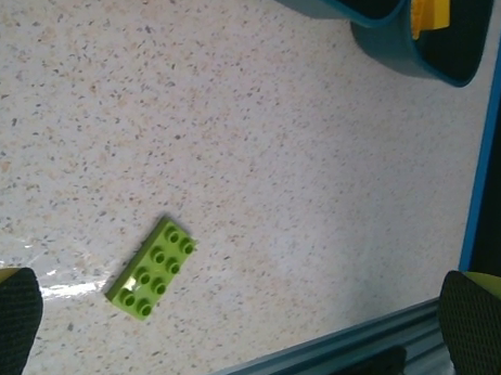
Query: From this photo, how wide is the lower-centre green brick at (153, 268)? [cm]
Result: 3.3
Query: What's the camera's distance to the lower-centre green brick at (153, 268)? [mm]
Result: 282
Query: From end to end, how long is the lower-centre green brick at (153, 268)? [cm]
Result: 6.4
